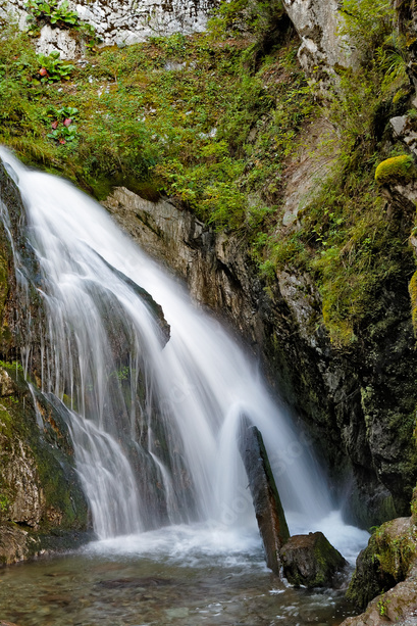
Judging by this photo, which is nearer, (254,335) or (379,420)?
(379,420)

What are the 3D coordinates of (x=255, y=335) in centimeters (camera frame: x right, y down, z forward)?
(79, 38, 1024)

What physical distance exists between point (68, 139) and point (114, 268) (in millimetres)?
3535

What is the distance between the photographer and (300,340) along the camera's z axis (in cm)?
832

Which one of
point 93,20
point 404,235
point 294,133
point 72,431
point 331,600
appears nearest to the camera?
point 331,600

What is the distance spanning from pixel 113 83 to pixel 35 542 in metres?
10.5

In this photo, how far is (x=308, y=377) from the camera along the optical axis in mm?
8602

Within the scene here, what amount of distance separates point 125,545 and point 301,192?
5352 mm

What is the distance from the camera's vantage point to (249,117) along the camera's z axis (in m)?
11.1

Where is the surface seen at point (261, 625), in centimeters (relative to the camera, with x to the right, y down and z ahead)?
(42, 250, 489)

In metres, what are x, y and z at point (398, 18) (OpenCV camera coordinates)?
(1.88, -2.92, 6.07)

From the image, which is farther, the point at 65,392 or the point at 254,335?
the point at 254,335

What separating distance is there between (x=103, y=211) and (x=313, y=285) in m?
5.53

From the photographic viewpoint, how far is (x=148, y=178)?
12.1 metres

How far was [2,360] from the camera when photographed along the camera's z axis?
7.54m

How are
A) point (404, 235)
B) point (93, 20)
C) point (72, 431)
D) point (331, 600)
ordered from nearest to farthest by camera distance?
point (331, 600) < point (404, 235) < point (72, 431) < point (93, 20)

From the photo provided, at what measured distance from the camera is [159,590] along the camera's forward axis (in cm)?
567

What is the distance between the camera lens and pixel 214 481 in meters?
8.72

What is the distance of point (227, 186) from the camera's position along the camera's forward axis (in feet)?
33.7

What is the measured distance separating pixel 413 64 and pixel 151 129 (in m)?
7.42

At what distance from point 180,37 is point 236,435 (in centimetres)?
1009

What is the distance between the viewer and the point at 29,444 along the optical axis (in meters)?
7.12

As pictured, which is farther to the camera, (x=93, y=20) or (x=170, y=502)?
(x=93, y=20)
